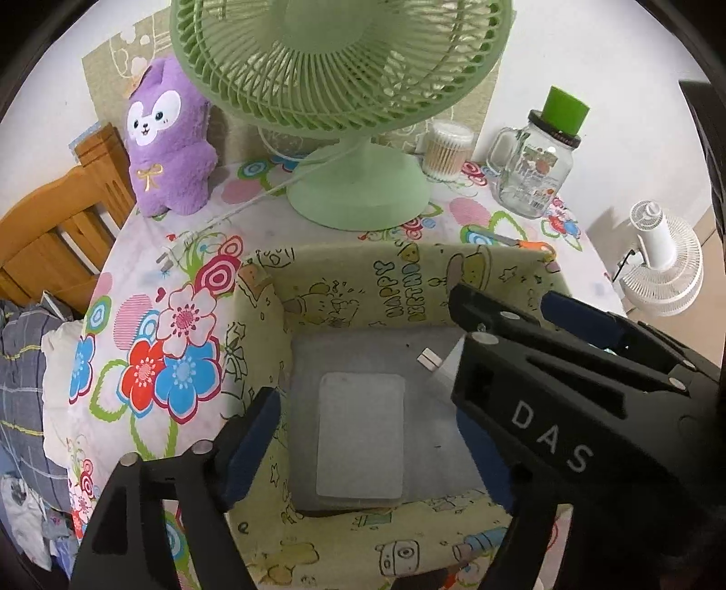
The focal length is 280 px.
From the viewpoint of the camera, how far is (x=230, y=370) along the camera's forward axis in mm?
107

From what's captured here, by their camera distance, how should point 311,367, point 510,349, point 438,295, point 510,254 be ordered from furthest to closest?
point 311,367
point 438,295
point 510,254
point 510,349

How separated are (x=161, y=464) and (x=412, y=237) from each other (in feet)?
0.92

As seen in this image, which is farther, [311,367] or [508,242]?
[508,242]

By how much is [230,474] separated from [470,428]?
0.07 metres

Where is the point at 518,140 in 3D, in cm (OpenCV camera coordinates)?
(18.6, -21.7, 25.2)

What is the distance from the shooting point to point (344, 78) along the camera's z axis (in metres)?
0.12

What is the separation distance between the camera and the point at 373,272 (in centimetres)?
15.3

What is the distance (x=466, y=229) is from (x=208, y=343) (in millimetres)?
291

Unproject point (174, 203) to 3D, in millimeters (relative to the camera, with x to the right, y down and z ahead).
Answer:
(-239, -142, 265)

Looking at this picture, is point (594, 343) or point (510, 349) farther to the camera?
point (594, 343)

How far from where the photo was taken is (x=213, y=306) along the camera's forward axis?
229mm

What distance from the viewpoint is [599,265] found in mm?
302

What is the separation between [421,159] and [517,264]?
28.3 centimetres

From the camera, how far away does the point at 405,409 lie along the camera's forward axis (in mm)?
193

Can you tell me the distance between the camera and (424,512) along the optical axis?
12.7cm

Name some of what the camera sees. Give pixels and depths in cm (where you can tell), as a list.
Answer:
- bin (345, 290): 16.3 cm
- clear box (360, 435)

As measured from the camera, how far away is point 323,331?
20.4cm
